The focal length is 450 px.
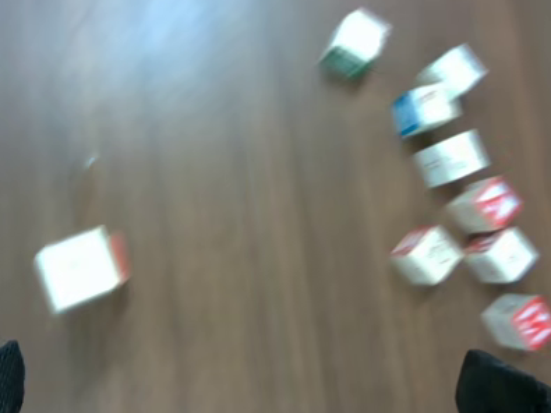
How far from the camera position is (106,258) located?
216mm

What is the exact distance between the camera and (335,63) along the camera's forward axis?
35.5cm

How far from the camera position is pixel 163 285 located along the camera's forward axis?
0.303 metres

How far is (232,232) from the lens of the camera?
32.1 centimetres

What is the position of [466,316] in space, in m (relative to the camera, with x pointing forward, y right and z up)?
(0.365, 0.149, -0.086)

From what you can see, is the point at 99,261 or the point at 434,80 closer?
the point at 99,261

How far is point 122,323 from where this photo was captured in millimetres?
293

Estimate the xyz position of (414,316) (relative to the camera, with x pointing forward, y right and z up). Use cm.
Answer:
(35.3, 10.5, -8.3)

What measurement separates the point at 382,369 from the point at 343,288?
0.218 feet

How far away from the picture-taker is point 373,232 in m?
0.352

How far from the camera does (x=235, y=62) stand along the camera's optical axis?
1.107 feet

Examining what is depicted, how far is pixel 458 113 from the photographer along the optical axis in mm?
387

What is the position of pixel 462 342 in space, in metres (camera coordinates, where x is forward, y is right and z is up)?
(0.362, 0.144, -0.106)

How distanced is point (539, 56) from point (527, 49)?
0.041ft

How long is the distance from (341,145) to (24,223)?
0.232 meters

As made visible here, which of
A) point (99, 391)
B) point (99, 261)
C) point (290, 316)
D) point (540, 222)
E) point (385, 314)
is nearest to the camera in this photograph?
point (99, 261)

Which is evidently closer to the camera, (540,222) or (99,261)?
(99,261)

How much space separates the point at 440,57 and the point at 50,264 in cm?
34.1

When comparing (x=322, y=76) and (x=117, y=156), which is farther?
(x=322, y=76)

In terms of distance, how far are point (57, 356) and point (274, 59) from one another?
0.850ft

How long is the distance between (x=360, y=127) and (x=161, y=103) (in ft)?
0.506

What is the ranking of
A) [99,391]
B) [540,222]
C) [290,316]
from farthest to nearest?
[540,222]
[290,316]
[99,391]

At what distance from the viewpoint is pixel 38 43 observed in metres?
0.299
